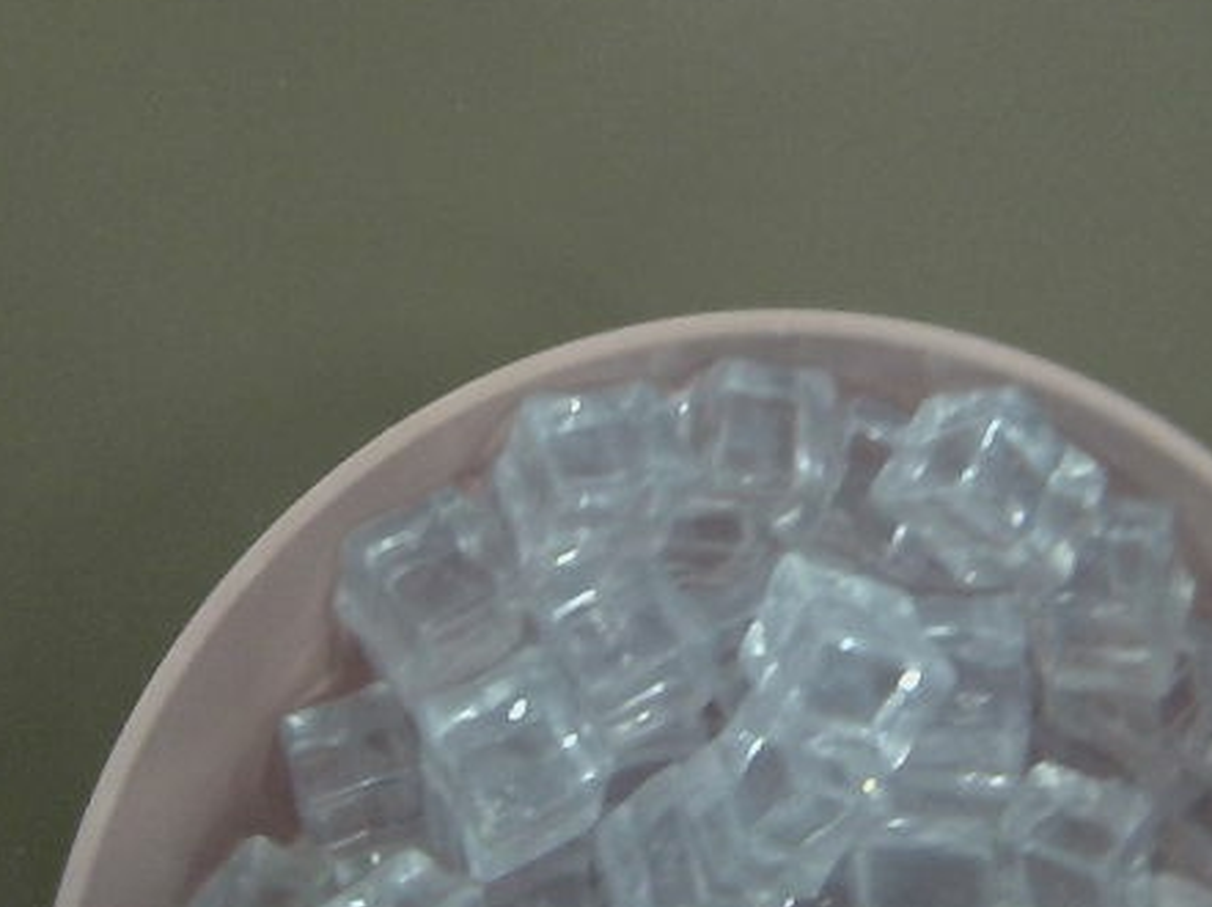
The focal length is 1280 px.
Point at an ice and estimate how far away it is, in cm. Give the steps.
Location: (518, 765)
Opposite edges: (474, 680), (556, 845)
Span in the image = sqrt((556 - 474)^2 + (845 - 680)^2) = 184 px
True span ≈ 2.9 cm
Distance = focal length * true span / span in the image = 1280 * 2.9 / 184 = 20.2 cm
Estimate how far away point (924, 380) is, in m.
0.194
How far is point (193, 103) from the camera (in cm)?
30.5
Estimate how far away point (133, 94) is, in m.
0.306
